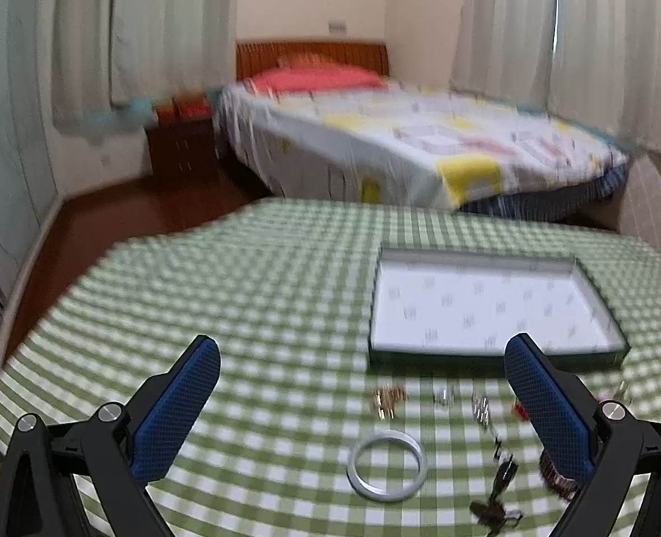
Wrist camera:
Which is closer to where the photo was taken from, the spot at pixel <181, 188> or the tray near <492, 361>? the tray near <492, 361>
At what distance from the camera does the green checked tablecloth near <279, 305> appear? approx. 45.3 centimetres
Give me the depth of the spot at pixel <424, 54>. approx. 230.1 centimetres
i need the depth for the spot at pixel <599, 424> approx. 5.8 centimetres
